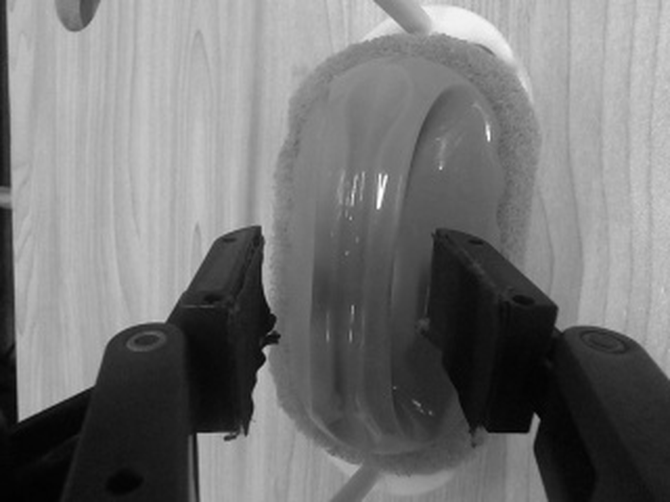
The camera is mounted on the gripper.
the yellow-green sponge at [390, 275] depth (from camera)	3.9 inches
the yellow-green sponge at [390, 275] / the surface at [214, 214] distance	5.9 inches
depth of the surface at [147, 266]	10.1 inches
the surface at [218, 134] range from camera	8.8 inches
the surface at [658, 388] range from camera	2.5 inches
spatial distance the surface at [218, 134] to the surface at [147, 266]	3.5 inches
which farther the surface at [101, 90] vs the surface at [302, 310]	the surface at [101, 90]
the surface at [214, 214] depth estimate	9.0 inches
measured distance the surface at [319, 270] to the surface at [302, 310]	0.5 inches
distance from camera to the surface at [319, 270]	4.8 inches
